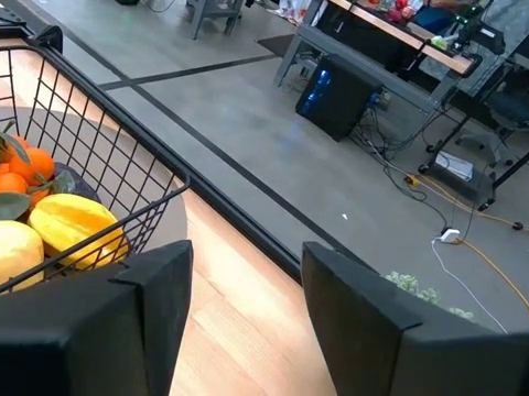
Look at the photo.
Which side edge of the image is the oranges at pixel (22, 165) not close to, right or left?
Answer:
Right.
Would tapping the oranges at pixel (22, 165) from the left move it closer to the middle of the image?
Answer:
Yes.
